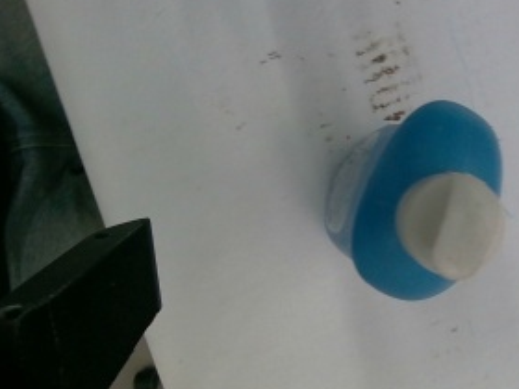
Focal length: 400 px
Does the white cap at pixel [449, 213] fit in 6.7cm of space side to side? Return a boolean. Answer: true
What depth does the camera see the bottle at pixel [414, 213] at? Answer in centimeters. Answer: 12.4cm
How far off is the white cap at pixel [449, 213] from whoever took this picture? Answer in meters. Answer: 0.117m
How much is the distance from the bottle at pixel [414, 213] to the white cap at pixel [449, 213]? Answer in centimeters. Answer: 1.1cm
